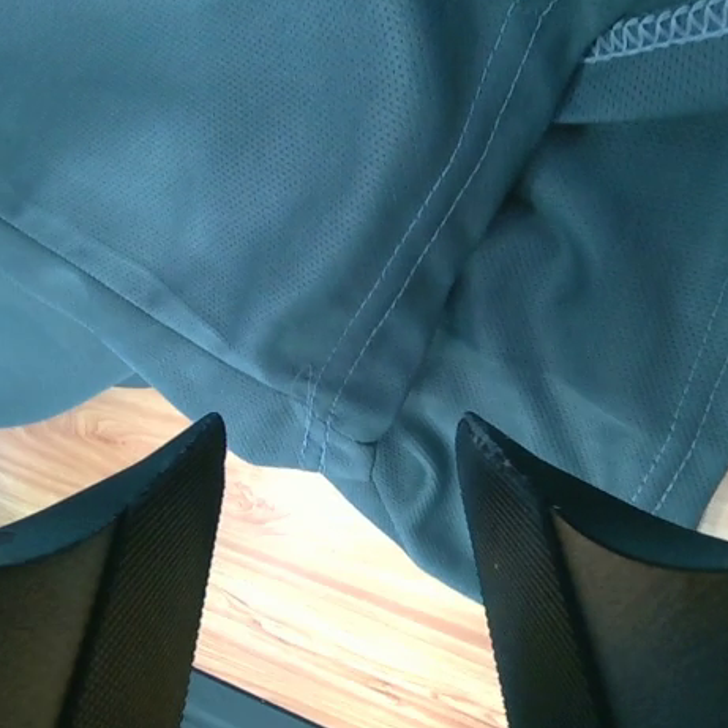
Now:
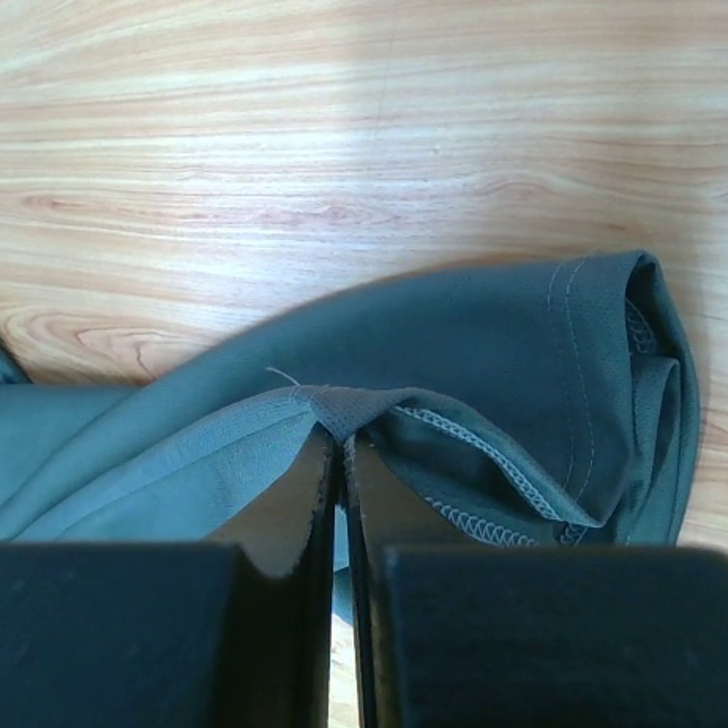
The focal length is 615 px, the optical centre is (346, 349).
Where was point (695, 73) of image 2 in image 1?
out of view
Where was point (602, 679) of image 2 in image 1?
on the gripper
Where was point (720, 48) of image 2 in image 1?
out of view
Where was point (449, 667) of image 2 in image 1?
on the gripper
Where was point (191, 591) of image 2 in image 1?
on the gripper
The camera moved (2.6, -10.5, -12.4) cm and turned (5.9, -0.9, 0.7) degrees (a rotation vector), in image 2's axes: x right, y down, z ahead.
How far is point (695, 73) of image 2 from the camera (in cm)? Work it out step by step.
Same point in image 1: out of view, so can't triangulate
Depth ≈ 15.6 cm
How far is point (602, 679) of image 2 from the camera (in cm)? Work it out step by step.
Same point in image 1: it moves with the camera, so can't triangulate
Depth ≈ 3.0 cm
